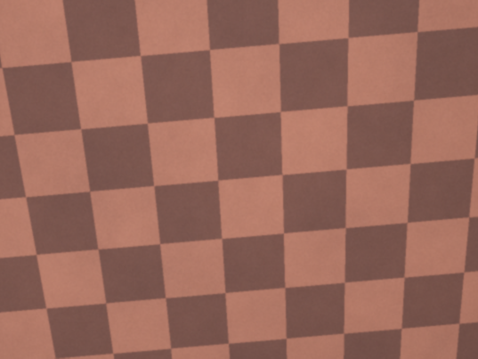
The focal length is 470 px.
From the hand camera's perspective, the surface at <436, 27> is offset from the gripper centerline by 5.2 cm up.
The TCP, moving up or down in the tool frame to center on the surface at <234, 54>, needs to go 4.5 cm up.
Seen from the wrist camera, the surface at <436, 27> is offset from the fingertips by 6.7 cm right.
